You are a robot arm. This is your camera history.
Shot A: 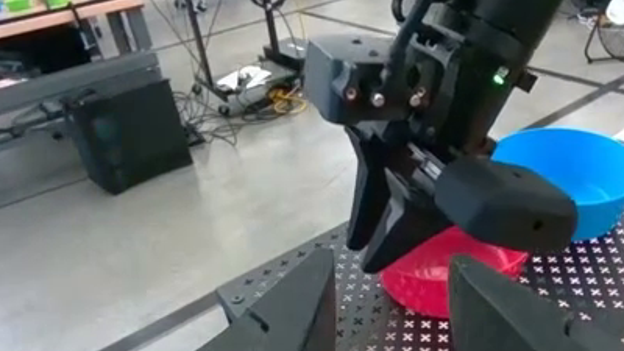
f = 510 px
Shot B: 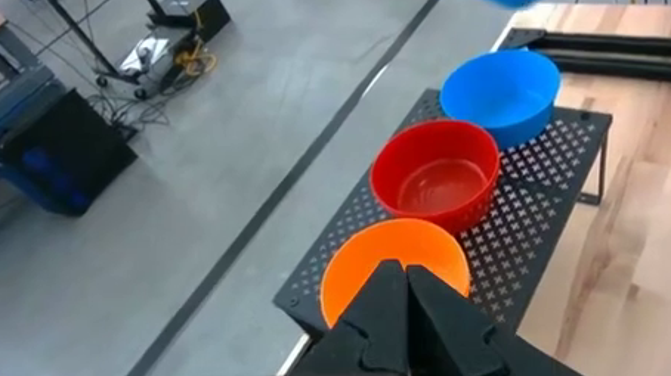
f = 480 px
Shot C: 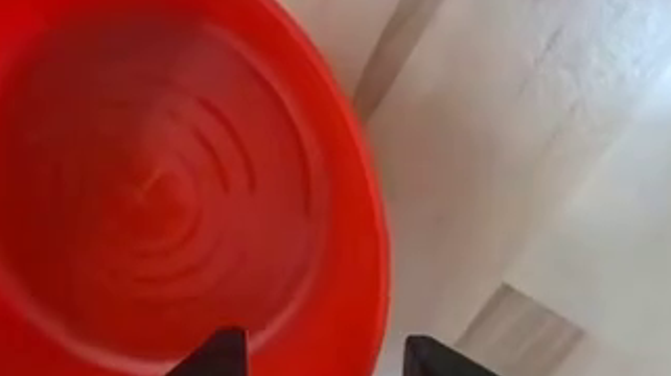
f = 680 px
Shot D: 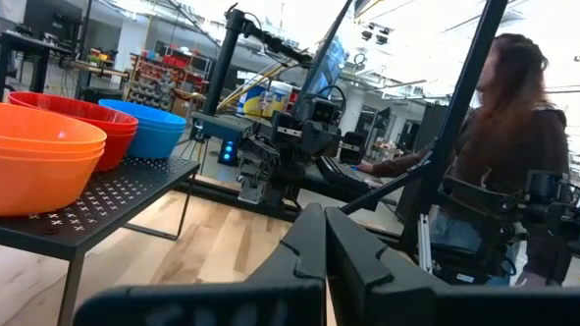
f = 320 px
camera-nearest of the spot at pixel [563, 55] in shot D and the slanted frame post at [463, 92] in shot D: slanted frame post at [463, 92] in shot D
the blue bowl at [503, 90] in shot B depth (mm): 515
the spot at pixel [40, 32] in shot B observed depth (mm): 4004
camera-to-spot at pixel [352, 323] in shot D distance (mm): 71
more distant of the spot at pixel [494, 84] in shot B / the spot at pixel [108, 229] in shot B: spot at pixel [108, 229] in shot B
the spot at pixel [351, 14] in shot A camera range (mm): 4797
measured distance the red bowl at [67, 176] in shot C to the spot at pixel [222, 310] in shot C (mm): 47
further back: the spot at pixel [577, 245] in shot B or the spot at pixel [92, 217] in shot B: spot at pixel [92, 217] in shot B
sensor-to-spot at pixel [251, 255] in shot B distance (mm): 1908
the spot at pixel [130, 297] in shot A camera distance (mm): 1934
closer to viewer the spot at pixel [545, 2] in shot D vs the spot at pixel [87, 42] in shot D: spot at pixel [545, 2] in shot D
